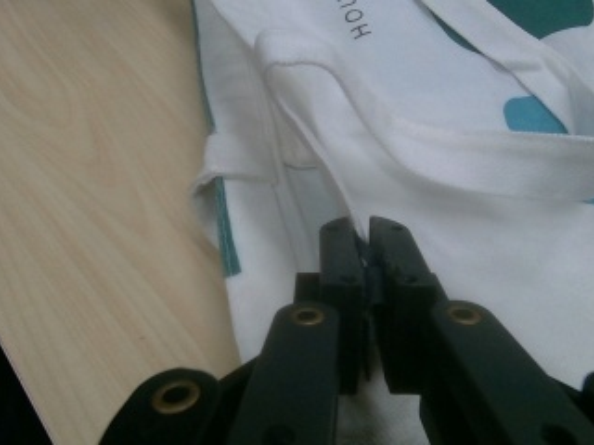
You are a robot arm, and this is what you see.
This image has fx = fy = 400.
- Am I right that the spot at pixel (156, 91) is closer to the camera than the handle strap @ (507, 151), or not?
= No.
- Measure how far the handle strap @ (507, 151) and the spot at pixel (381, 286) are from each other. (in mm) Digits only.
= 115
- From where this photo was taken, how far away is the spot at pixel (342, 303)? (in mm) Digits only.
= 77
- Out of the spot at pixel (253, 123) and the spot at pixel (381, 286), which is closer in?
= spot at pixel (381, 286)
